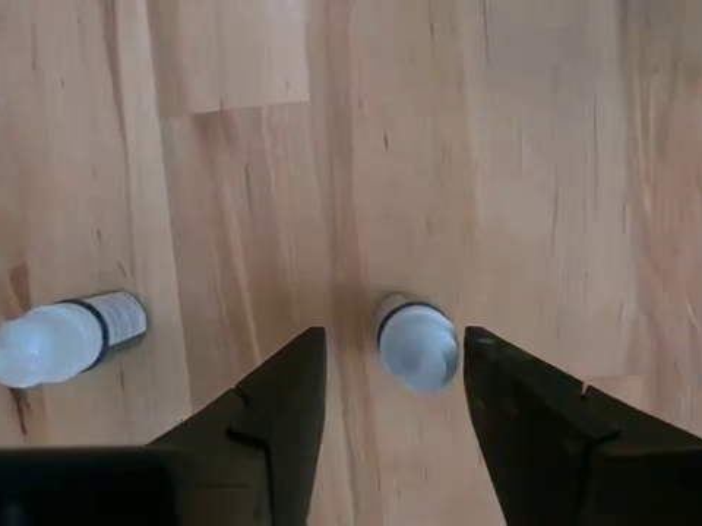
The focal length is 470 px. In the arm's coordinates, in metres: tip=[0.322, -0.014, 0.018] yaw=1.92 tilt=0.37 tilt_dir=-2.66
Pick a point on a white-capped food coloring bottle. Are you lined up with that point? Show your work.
White-capped food coloring bottle: at (416, 341)
Spot straight below the gripper: (398, 345)
Error right in the image ~ 0.003 m
Error up in the image ~ 0.002 m
Image right, in the arm's axes = (cos(yaw), sin(yaw)) = (cos(1.92), sin(1.92)) = (-0.342, 0.940)
Image up, in the arm's axes = (-sin(yaw), cos(yaw)) = (-0.940, -0.342)
Move = error right * image right + error up * image up = 0.003 * (-0.342, 0.940) + 0.002 * (-0.940, -0.342) = (-0.003, 0.002) m
Target = tip + move = (0.322, -0.014) + (-0.003, 0.002) = (0.319, -0.012) m
Length of the move = sqrt((-0.003)**2 + 0.002**2) = 0.004 m
Lined up (within 0.02 m)? 0.004 < 0.02, so yes
